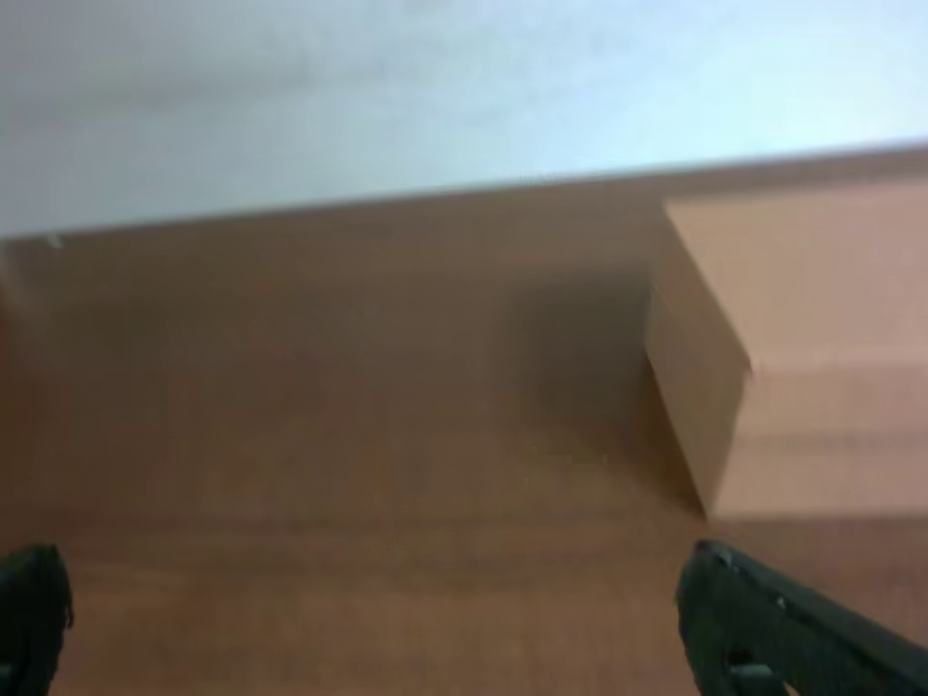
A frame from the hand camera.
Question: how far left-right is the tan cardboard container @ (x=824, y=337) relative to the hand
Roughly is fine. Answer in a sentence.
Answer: The off-center distance of the tan cardboard container from the gripper centerline is 18 cm right.

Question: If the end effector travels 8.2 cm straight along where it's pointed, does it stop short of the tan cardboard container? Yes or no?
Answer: yes

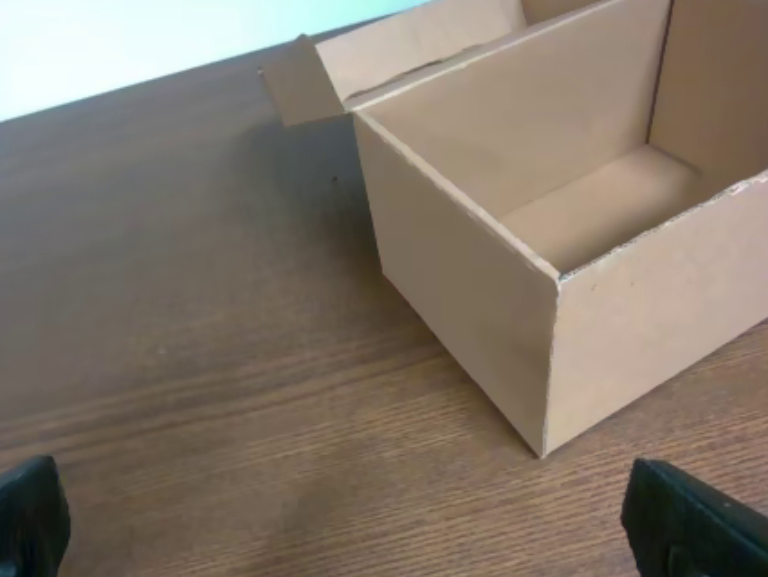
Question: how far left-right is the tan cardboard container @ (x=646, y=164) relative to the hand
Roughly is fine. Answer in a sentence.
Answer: The off-center distance of the tan cardboard container @ (x=646, y=164) from the gripper centerline is 18 cm right.

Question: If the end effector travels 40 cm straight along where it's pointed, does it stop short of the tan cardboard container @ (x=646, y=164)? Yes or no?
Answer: no

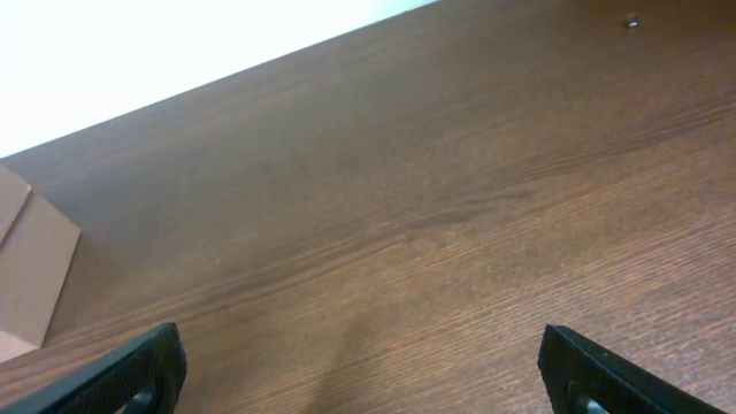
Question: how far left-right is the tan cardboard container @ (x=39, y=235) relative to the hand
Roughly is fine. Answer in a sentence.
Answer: The off-center distance of the tan cardboard container from the gripper centerline is 29 cm left.

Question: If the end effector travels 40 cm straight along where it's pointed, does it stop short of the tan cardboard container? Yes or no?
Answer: no

